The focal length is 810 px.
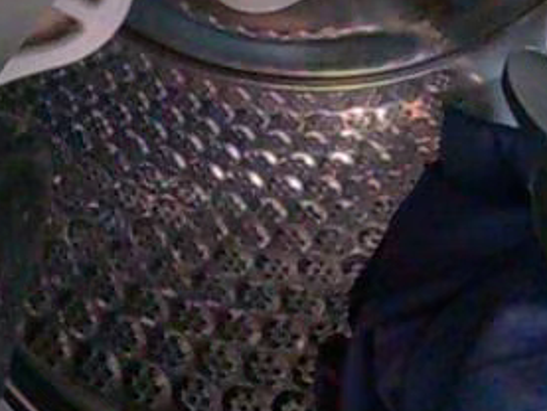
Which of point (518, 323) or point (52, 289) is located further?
point (52, 289)

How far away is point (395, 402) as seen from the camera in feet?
1.097

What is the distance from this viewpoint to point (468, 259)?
34.6cm

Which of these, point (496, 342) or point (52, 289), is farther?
point (52, 289)

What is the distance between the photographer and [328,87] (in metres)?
0.564

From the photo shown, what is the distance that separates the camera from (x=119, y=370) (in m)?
0.417

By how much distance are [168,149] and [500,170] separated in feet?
0.768

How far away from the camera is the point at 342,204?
493 mm

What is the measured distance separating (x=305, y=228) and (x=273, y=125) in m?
0.093

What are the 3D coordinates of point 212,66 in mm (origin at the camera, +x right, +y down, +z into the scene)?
(-45, -101, 573)

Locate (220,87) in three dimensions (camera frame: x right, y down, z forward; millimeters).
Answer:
(-38, -83, 563)

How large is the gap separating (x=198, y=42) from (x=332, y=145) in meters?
0.132

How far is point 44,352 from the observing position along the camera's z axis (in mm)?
437

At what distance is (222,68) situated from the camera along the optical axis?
573mm

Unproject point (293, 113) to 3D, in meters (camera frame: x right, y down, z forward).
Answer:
(0.013, -0.064, 0.551)

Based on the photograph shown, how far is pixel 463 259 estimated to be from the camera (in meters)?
0.350

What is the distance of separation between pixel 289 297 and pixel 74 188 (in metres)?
0.153

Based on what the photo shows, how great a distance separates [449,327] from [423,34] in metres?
0.315

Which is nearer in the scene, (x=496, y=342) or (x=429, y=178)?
(x=496, y=342)

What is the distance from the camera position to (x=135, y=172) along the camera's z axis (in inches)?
19.99

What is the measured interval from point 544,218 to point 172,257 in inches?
14.72
